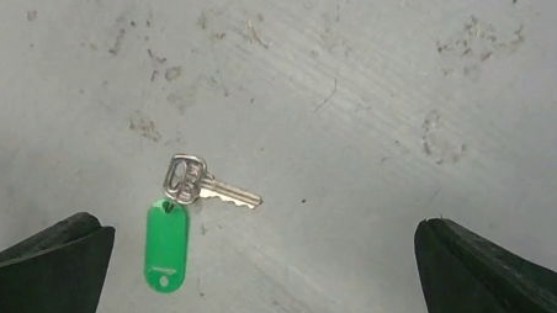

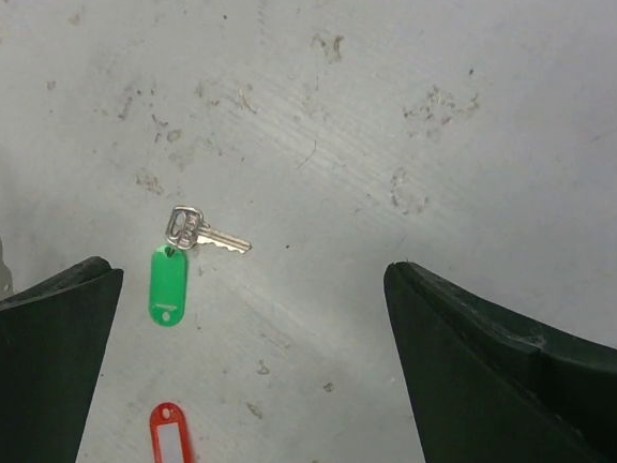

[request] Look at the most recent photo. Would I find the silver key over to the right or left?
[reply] Left.
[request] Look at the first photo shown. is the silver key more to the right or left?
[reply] Left.
